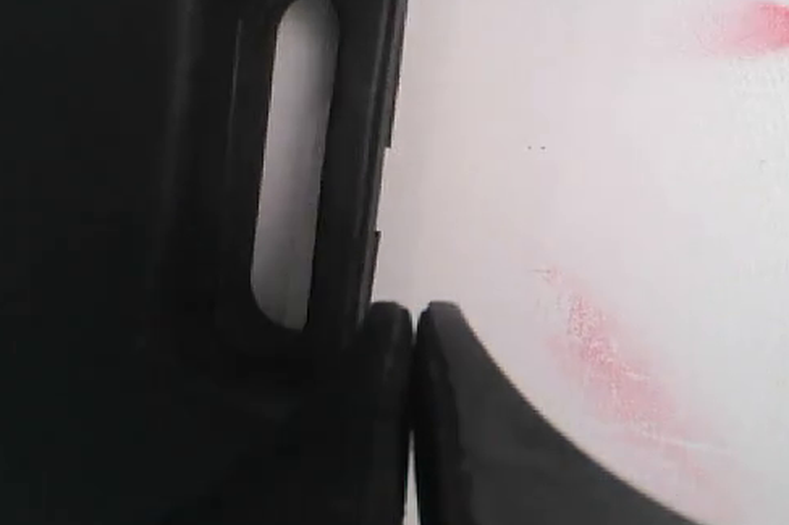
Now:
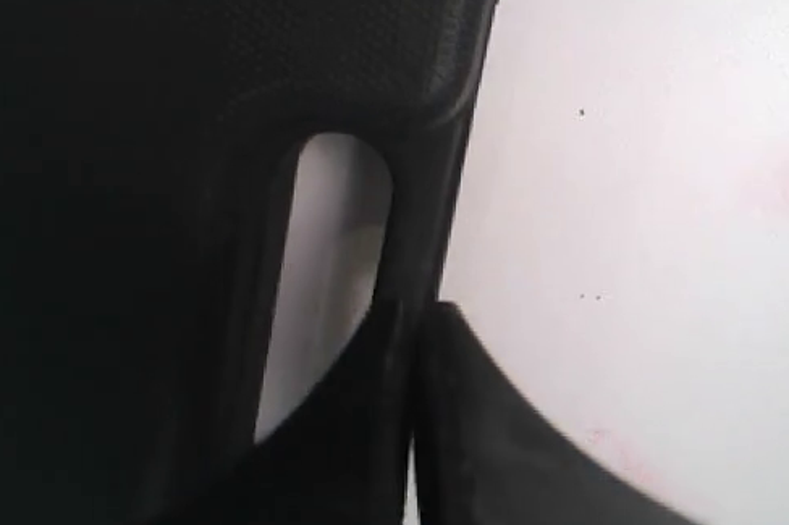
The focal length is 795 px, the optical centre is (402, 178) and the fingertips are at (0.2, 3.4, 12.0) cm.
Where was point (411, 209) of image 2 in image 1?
[350, 36]
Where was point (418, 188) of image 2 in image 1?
[356, 17]
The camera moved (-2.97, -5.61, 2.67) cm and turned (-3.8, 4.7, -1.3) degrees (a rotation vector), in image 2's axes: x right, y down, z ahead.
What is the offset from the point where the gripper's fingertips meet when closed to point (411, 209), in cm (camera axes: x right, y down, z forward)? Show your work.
Same point in image 1: (350, 36)
Lens distortion: small
Corrected for the turn = (350, 36) rotated by (3.8, -4.7, 1.3) degrees = (287, -23)
Shift in y = -23 − 209 = -232 px
Pixels from centre = -23 − 178 = -201 px
Depth = (focal length × move down − pixels from centre × move ahead) ÷ shift = (795 × (-5.61) − (-201) × 2.67) ÷ (-232) = (-4459.95 − (-536.67)) ÷ (-232) = -3923.28 ÷ (-232) = 16.9 cm
Right of the camera = (x − centre x) × depth ÷ focal length = (411 − 402) × 16.9 ÷ 795 = 0.2 cm
Down from the camera = (y − centre y) × depth ÷ focal length = (209 − 178) × 16.9 ÷ 795 = 0.7 cm
From the fingertips = (right, down, depth) − fingertips = (0.2, 0.7, 16.9) − (0.2, 3.4, 12.0) = (0.0, -2.7, 4.9) cm
Would closing now pinch that exact spot? no
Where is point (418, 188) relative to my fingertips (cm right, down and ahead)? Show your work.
Same point in image 1: (356, 17)
Lens distortion: small
Corrected for the turn = (356, 17) rotated by (3.8, -4.7, 1.3) degrees = (293, -42)
Shift in y = -42 − 188 = -230 px
Pixels from centre = -42 − 178 = -220 px
Depth = (focal length × move down − pixels from centre × move ahead) ÷ shift = (795 × (-5.61) − (-220) × 2.67) ÷ (-230) = (-4459.95 − (-587.4)) ÷ (-230) = -3872.55 ÷ (-230) = 16.8 cm
Right of the camera = (x − centre x) × depth ÷ focal length = (418 − 402) × 16.8 ÷ 795 = 0.3 cm
Down from the camera = (y − centre y) × depth ÷ focal length = (188 − 178) × 16.8 ÷ 795 = 0.2 cm
From the fingertips = (right, down, depth) − fingertips = (0.3, 0.2, 16.8) − (0.2, 3.4, 12.0) = (0.1, -3.2, 4.8) cm
Would closing now pinch that exact spot? no
